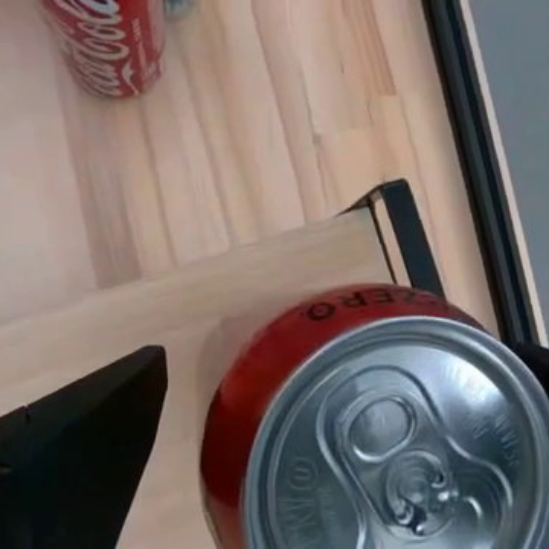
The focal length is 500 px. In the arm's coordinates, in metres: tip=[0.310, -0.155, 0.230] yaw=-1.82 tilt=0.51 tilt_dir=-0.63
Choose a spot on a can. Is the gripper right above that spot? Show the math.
Can: pixel (382, 447)
Where the gripper would land: (345, 363)
Error right in the picture: about -0.003 m
Error up in the picture: about -0.012 m
Picture right, in the arm's axes = (cos(yaw), sin(yaw)) = (cos(-1.82), sin(-1.82)) = (-0.247, -0.969)
Picture up, in the arm's axes = (-sin(yaw), cos(yaw)) = (0.969, -0.247)
Move = error right * picture right + error up * picture up = -0.003 * (-0.247, -0.969) + (-0.012) * (0.969, -0.247) = (-0.011, 0.006) m
Goal = tip + move = (0.310, -0.155) + (-0.011, 0.006) = (0.299, -0.149) m
Distance to move = sqrt((-0.011)^2 + 0.006^2) = 0.013 m
Lined up (within 0.02 m)? 0.013 < 0.02, so yes
